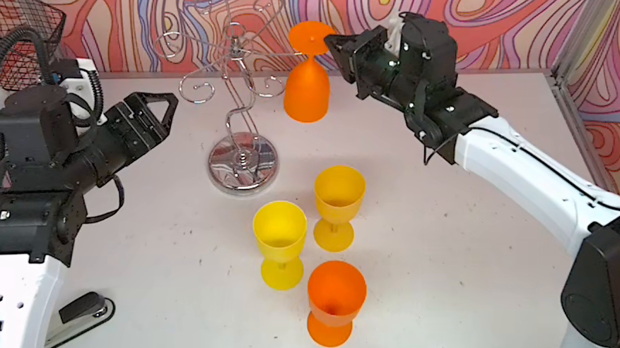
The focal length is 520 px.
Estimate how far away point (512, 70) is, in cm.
129.1
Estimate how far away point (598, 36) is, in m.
1.16
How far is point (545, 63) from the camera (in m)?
1.28
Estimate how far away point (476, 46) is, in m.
1.24
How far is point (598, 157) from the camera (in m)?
1.15
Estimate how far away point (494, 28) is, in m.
1.19
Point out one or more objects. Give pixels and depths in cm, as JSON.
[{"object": "chrome wine glass rack", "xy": [241, 163], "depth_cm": 105.0}]
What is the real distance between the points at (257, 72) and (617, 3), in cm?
80.3
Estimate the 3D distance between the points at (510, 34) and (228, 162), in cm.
71.8
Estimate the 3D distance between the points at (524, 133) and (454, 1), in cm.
33.1
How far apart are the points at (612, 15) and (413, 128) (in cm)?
73.8
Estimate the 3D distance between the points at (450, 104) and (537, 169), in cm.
13.5
